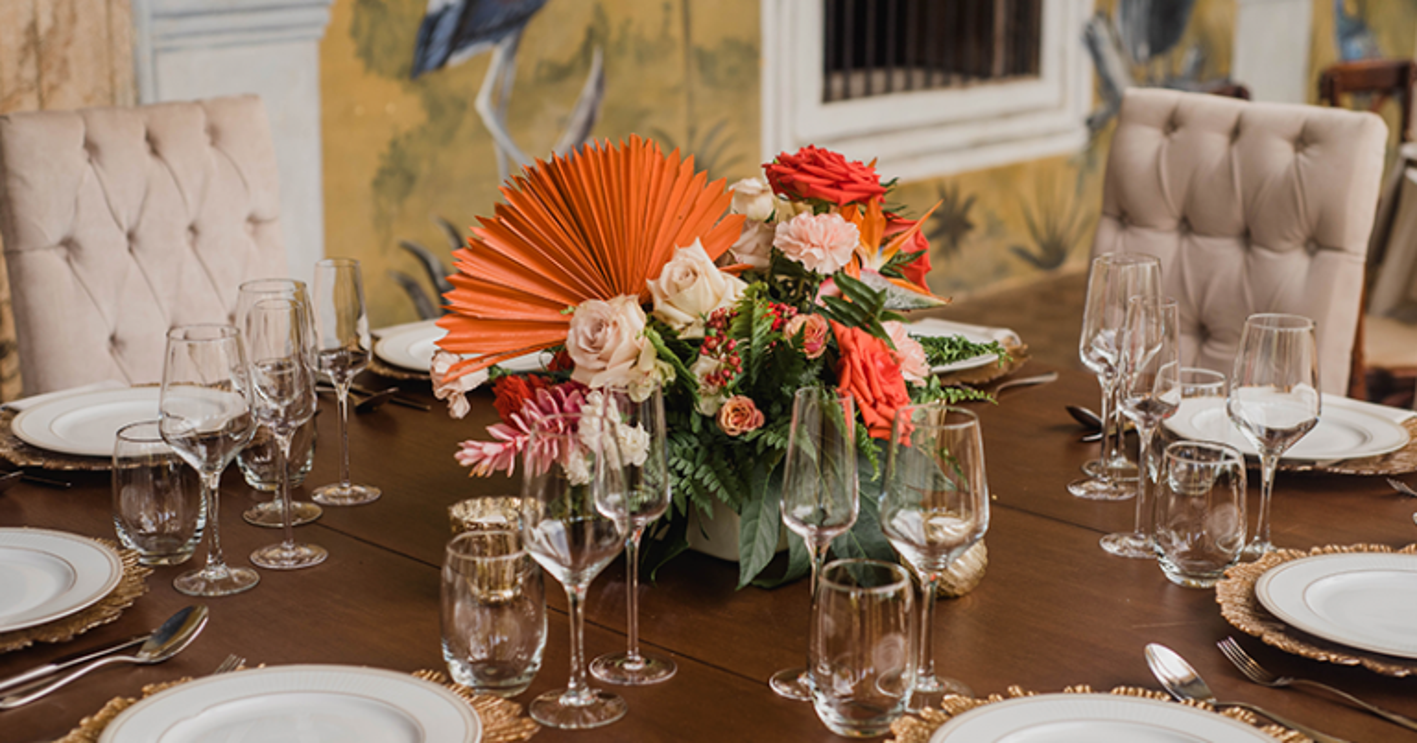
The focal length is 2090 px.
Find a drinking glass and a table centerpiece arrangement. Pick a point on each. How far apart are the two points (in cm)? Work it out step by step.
Drinking glass: pixel (571, 546), depth ≈ 155.1 cm
Table centerpiece arrangement: pixel (698, 319), depth ≈ 176.0 cm
Difference across the image ≈ 19.8 cm
Depth difference = 176.0 - 155.1 = 20.9 cm
Straight-line distance = √(difference across the image² + depth difference²) = √(19.8² + 20.9²) = 28.8 cm
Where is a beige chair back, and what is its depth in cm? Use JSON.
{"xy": [1248, 214], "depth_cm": 300.6}
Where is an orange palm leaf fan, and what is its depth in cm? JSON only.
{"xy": [578, 244], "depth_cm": 179.7}
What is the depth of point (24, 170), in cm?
262.1
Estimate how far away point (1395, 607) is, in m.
1.74
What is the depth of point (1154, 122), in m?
3.11
